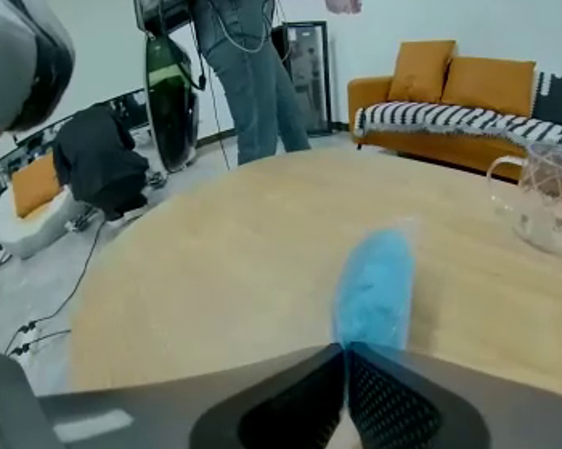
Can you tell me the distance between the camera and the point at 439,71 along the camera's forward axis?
1152mm

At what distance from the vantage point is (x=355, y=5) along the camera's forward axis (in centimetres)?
155.0

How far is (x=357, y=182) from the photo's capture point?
33.2cm

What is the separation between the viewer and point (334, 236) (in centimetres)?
24.3

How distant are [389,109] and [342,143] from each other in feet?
2.507

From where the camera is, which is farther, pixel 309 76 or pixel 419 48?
pixel 309 76

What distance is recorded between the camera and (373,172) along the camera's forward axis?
34.9 centimetres

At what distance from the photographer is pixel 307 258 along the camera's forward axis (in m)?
0.226

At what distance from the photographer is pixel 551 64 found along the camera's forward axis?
0.691 m

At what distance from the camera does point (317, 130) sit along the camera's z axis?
7.569 ft

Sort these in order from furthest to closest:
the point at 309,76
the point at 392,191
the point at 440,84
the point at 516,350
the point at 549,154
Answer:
the point at 309,76 → the point at 440,84 → the point at 392,191 → the point at 549,154 → the point at 516,350

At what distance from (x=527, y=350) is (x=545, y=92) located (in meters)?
1.682

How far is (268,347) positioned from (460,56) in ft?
5.911

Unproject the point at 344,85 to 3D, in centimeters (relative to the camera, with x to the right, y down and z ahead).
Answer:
(52.3, -128.4, 201.5)

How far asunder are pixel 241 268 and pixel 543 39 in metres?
1.888

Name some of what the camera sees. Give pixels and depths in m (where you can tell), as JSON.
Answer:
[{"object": "blue wrapper", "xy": [374, 279], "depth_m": 0.119}, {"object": "clear cup", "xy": [556, 194]}]

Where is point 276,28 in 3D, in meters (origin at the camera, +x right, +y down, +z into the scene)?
(-0.131, -1.738, 1.881)

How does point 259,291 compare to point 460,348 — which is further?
point 259,291
